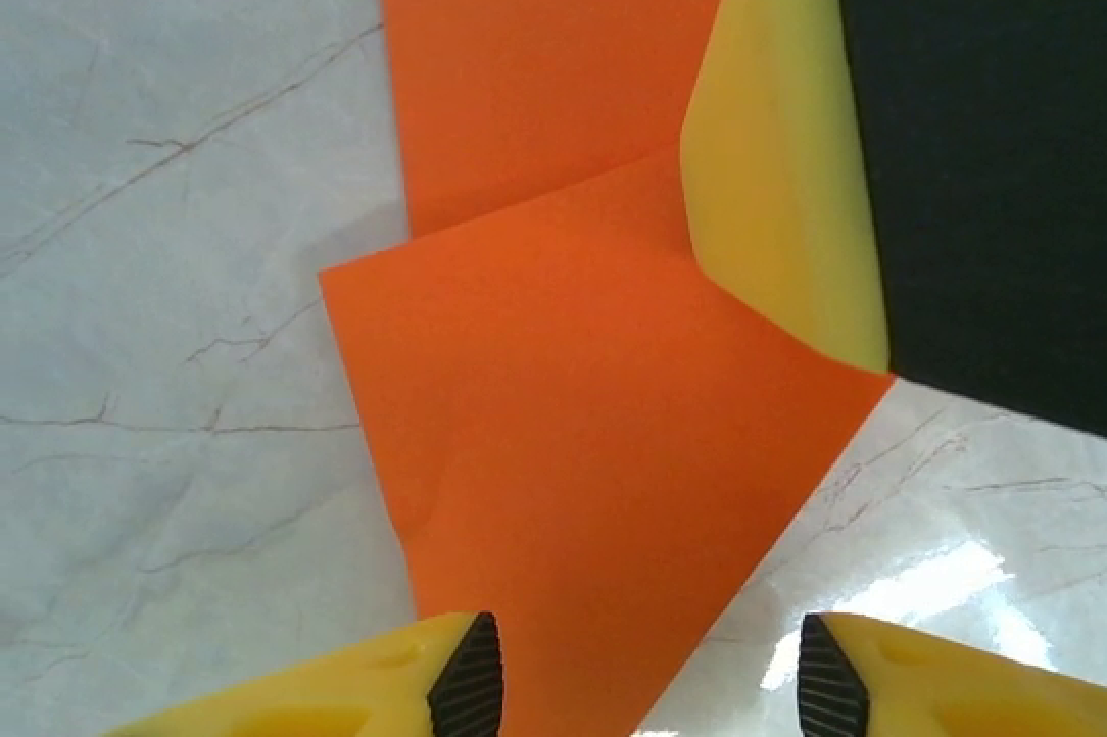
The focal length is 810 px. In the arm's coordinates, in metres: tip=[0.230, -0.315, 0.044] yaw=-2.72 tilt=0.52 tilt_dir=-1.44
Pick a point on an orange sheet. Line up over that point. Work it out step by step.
Orange sheet: pixel (597, 435)
Going straight down, the gripper lands at: (621, 602)
Offset right in the picture ≈ -0.004 m
Offset up in the picture ≈ 0.024 m
Picture right, in the arm's axes = (cos(yaw), sin(yaw)) = (cos(-2.72), sin(-2.72)) = (-0.912, -0.409)
Picture up, in the arm's axes = (-sin(yaw), cos(yaw)) = (0.409, -0.912)
Move = offset right · picture right + offset up · picture up = -0.004 · (-0.912, -0.409) + 0.024 · (0.409, -0.912) = (0.013, -0.020) m
New position = tip + move = (0.230, -0.315) + (0.013, -0.020) = (0.243, -0.335) m
Distance to move = √(0.013² + (-0.020)²) = 0.024 m
Lined up to begin with (within 0.02 m)? 0.024 ≥ 0.02, so no
